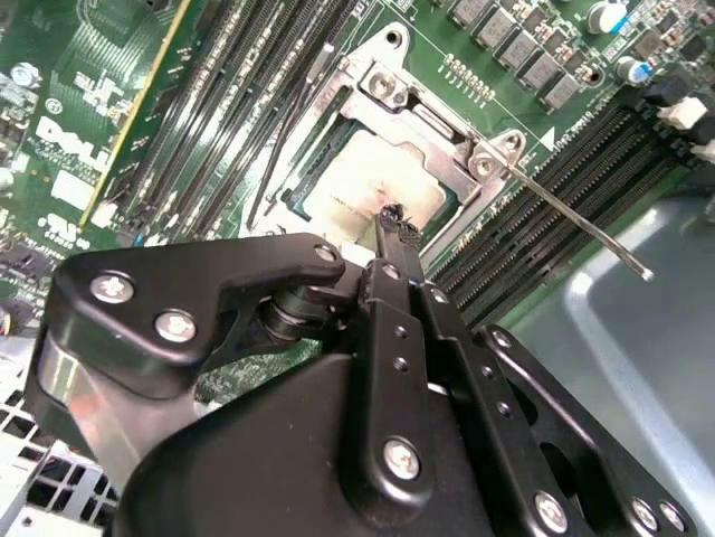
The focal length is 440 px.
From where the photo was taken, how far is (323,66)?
0.146 m

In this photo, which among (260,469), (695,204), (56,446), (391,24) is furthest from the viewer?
(56,446)

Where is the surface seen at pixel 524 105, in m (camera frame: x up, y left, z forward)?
(0.056, -0.059, 0.153)

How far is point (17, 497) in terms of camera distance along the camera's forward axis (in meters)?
0.205

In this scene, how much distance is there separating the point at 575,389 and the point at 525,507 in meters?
0.112

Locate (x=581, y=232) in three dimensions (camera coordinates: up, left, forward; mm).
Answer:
(14, -90, 176)

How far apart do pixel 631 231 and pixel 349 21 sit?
13.6 centimetres

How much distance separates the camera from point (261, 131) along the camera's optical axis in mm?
156

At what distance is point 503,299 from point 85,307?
16.8 centimetres

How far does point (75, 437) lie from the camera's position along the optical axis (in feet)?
0.251

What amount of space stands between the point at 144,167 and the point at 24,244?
71 mm

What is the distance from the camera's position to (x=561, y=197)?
16.8 cm

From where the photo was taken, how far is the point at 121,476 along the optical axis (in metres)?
0.062

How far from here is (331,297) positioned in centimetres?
11.1

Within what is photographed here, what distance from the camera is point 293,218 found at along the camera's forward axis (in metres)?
0.170

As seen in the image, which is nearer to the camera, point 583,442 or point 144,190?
point 583,442

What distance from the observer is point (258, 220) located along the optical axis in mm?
173

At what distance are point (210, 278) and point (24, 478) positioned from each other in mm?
212

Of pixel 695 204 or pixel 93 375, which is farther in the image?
pixel 695 204

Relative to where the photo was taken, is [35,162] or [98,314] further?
[35,162]

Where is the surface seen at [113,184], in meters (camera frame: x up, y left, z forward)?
(0.027, 0.080, 0.144)

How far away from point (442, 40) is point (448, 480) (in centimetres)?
13.0

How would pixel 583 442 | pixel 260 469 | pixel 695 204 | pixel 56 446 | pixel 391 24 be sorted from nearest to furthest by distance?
pixel 260 469, pixel 583 442, pixel 391 24, pixel 695 204, pixel 56 446
